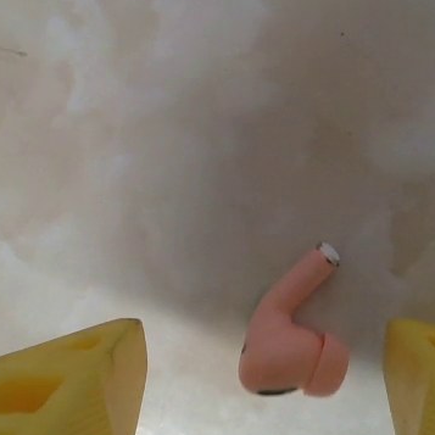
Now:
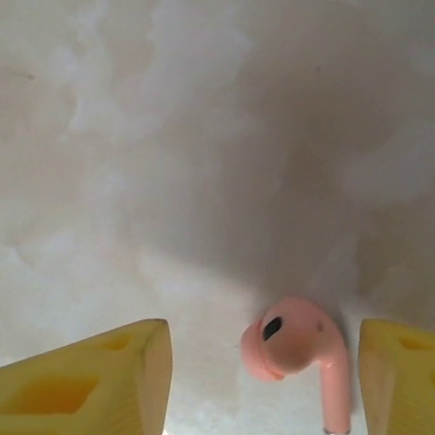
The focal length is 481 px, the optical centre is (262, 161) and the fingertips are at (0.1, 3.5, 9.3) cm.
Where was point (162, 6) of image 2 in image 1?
out of view
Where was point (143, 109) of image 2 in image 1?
[149, 83]
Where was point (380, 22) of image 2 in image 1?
out of view
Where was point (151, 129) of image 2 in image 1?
[159, 105]
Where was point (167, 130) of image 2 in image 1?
[177, 106]
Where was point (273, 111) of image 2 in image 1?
[295, 80]
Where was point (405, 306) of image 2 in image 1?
out of view
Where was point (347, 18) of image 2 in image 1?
out of view
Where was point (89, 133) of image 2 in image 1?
[89, 112]
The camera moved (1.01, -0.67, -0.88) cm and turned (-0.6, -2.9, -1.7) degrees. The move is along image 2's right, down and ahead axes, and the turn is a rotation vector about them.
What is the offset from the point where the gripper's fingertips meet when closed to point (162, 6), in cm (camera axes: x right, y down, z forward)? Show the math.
In image 1: out of view, so can't triangulate
Estimated depth ≈ 12.0 cm
Right of the camera = (x − centre x) × depth / focal length = (162 − 262) × 12.0 / 481 = -2.5 cm
Down from the camera = (y − centre y) × depth / focal length = (6 − 161) × 12.0 / 481 = -3.9 cm
From the fingertips = (right, down, depth) − fingertips = (-2.5, -3.9, 12.0) − (0.1, 3.5, 9.3) = (-2.6, -7.4, 2.7) cm
If I closed now, would that point be between the fingertips? no
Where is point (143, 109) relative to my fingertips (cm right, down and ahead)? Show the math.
In image 1: (149, 83)
Lens distortion: small
With the camera's turn undone = (149, 83) rotated by (0.6, 2.9, 1.7) degrees = (177, 76)
Parallax in x = 177 − 143 = 34 px
Pixels from centre = 177 − 262 = -85 px
Depth = (focal length × move right − pixels from centre × move ahead) / parallax = (481 × 1.01 − (-85) × (-0.88)) / 34 = (485.81 − 74.8) / 34 = 411.01 / 34 = 12.1 cm
Right of the camera = (x − centre x) × depth / focal length = (143 − 262) × 12.1 / 481 = -3.0 cm
Down from the camera = (y − centre y) × depth / focal length = (109 − 161) × 12.1 / 481 = -1.3 cm
From the fingertips = (right, down, depth) − fingertips = (-3.0, -1.3, 12.1) − (0.1, 3.5, 9.3) = (-3.1, -4.8, 2.8) cm
If I closed now, would that point be between the fingertips? no
